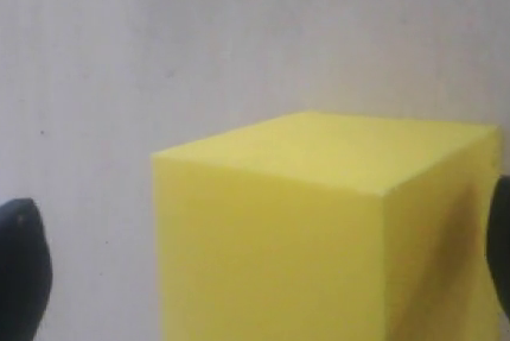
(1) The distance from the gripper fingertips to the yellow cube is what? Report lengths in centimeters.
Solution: 2.2 cm
